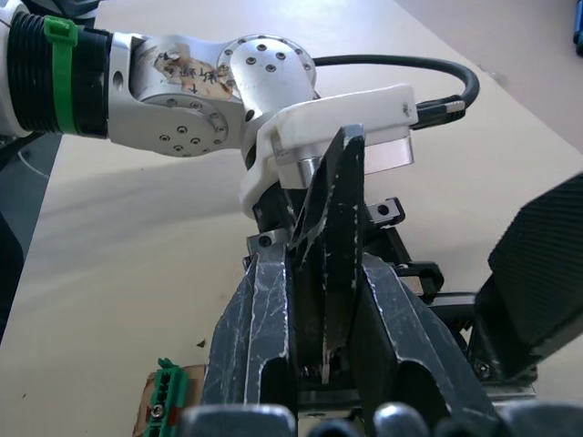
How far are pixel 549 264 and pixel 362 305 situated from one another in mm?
45

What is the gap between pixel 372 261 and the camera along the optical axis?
84 millimetres

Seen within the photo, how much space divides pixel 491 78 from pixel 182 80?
0.295m

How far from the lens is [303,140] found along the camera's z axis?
0.357ft

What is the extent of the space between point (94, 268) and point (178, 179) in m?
0.082

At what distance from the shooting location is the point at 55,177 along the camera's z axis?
0.856ft

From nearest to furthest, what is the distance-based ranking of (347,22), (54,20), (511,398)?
1. (511,398)
2. (54,20)
3. (347,22)

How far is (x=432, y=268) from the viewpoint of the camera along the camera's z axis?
0.134 m

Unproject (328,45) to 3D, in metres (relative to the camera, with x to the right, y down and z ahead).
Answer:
(0.036, -0.184, 0.384)

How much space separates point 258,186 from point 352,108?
0.071 meters

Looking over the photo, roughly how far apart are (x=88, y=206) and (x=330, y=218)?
0.742ft

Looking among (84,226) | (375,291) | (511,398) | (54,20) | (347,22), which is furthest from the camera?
(347,22)

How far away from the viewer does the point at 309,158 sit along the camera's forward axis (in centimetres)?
11.2

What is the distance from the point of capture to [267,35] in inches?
7.91

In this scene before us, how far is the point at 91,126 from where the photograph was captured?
18.2 cm

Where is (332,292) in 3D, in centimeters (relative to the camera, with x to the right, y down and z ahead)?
(0.8, 1.6, 7.4)

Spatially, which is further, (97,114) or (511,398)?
(97,114)

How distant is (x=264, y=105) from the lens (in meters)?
0.180

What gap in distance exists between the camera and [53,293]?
19.8 centimetres

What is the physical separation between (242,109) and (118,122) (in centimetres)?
6.4

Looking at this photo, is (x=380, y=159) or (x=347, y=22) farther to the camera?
(x=347, y=22)

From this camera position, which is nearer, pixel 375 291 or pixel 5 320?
pixel 375 291

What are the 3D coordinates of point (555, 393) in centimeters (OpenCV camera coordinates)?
(11.6, 8.0, 15.8)
